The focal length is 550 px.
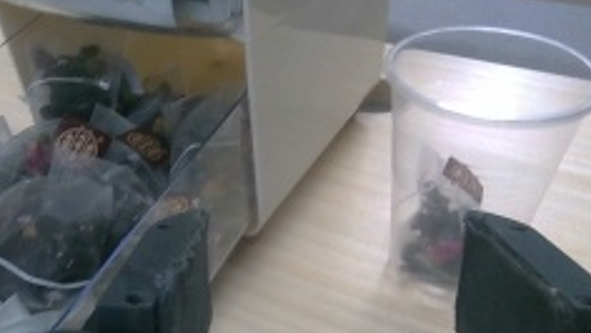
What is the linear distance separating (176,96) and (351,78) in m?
0.102

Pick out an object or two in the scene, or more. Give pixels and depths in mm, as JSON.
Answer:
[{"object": "plastic cup", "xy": [489, 138], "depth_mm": 161}]

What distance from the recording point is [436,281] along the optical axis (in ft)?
0.743

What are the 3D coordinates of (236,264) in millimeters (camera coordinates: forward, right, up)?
(242, -27, -44)

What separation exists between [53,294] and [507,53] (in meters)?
0.173

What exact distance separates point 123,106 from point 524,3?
2.329m

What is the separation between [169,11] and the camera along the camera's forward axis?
17.7 cm

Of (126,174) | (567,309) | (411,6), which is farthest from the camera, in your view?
(411,6)

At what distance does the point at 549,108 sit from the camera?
0.191 meters

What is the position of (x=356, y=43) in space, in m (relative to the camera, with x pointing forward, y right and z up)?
(0.283, 0.031, 0.062)

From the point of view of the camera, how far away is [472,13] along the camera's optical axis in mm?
2168

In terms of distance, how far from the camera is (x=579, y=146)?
317mm

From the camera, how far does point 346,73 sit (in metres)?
0.283

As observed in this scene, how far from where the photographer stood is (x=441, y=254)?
0.691 ft

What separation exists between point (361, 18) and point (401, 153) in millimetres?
112

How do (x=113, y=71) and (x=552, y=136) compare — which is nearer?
(x=552, y=136)

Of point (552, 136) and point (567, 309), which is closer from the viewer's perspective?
point (567, 309)

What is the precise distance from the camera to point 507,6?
2225 millimetres
